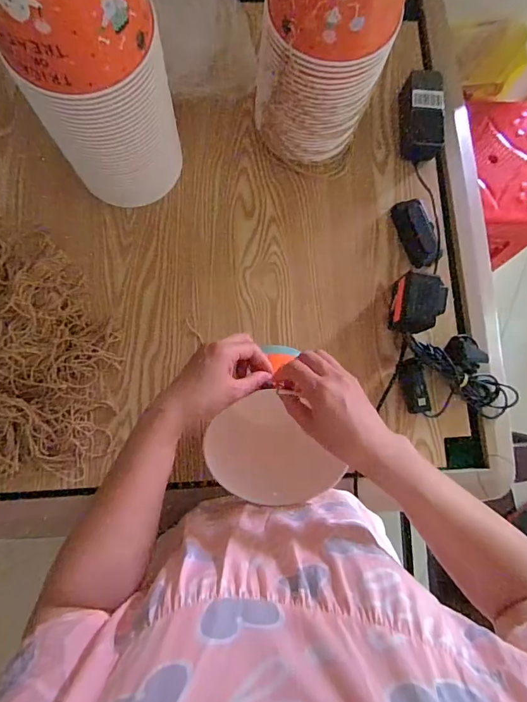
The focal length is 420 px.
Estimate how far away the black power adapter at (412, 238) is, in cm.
65.8
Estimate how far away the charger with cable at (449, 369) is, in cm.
61.6
